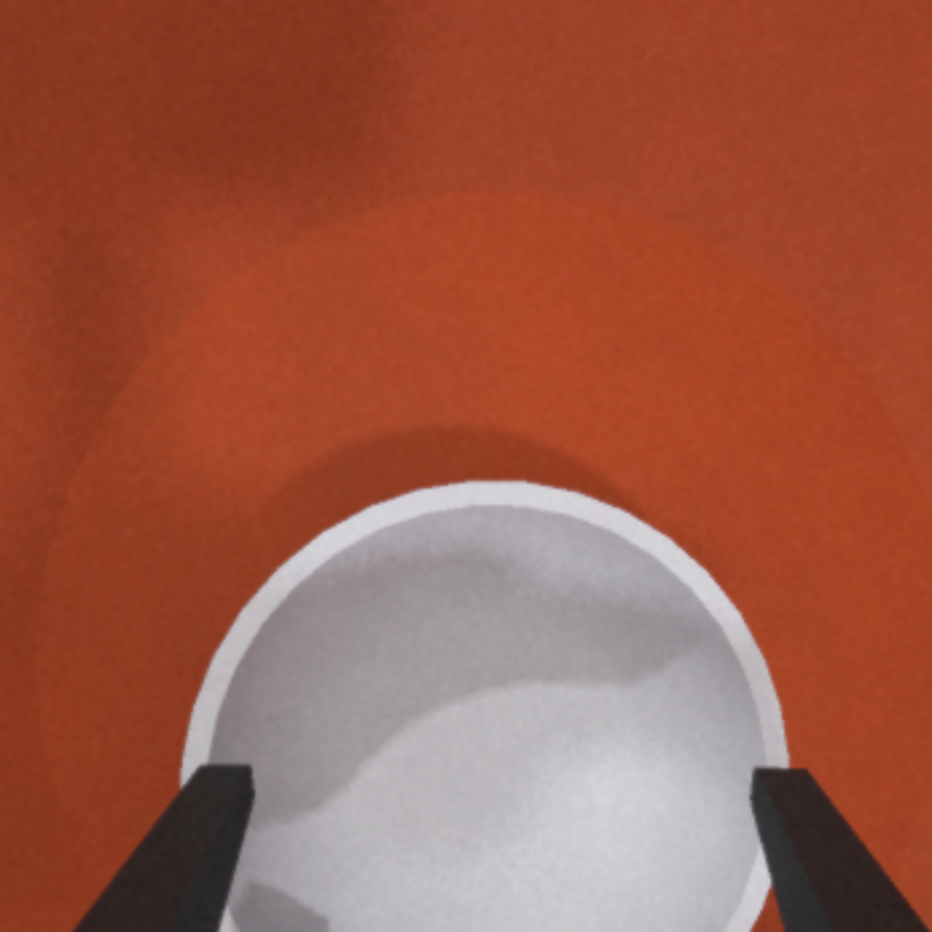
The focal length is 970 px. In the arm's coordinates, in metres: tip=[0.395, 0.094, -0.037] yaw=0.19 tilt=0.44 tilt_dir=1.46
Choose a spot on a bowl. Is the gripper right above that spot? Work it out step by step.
Bowl: at (492, 742)
Where the gripper would land: (477, 731)
Offset right in the picture ≈ 0.003 m
Offset up in the picture ≈ -0.002 m
Picture right, in the arm's axes = (cos(yaw), sin(yaw)) = (cos(0.19), sin(0.19)) = (0.982, 0.189)
Picture up, in the arm's axes = (-sin(yaw), cos(yaw)) = (-0.189, 0.982)
Move = offset right × picture right + offset up × picture up = 0.003 × (0.982, 0.189) + (-0.002) × (-0.189, 0.982) = (0.003, -0.001) m
New position = tip + move = (0.395, 0.094) + (0.003, -0.001) = (0.398, 0.093) m
Length of the move = √(0.003² + (-0.001)²) = 0.003 m
Lined up (within 0.02 m)? 0.003 < 0.02, so yes
